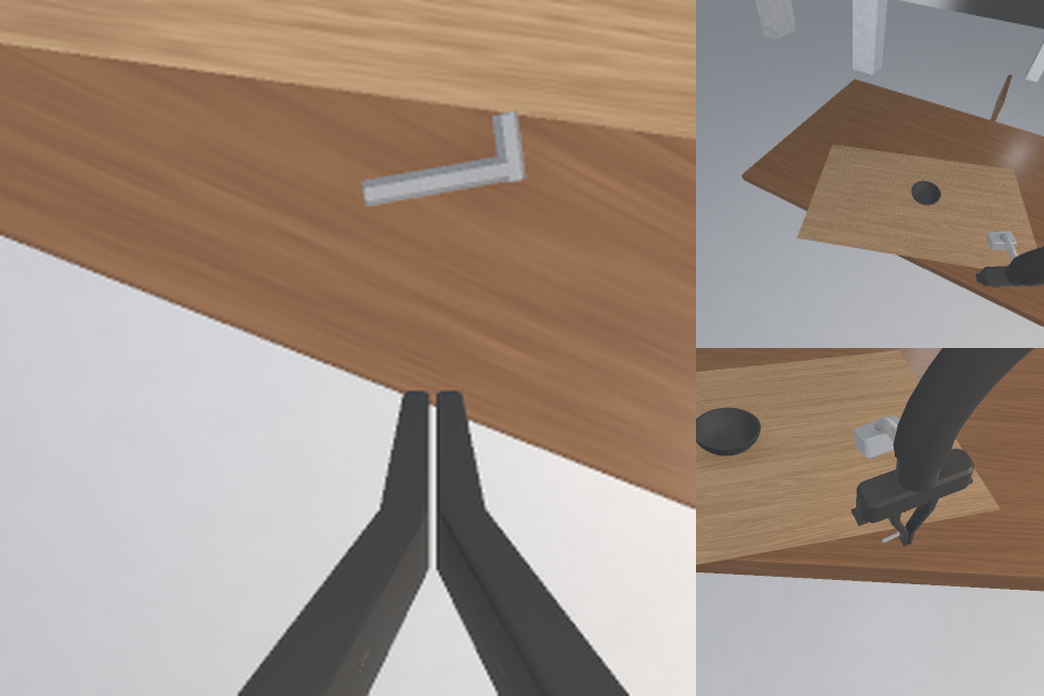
### Depth ordering question: the hex key at x=456, y=172 in front of the spot at x=236, y=565 relative to the camera?
Yep

### how far apart the hex key at x=456, y=172 and the spot at x=236, y=565
[centimeters]
89.8 cm

### Compute the depth of the spot at x=608, y=547 in camera coordinates. [centimeters]
94.5 cm

### Camera distance of the spot at x=453, y=30? [centimeters]
12.0 cm

### depth of the spot at x=54, y=226
[centimeters]
13.4 cm

### Quick one: depth of the spot at x=301, y=177? [centimeters]
13.0 cm

### The spot at x=301, y=177 is how far from the spot at x=453, y=30? [centimeters]
4.1 cm

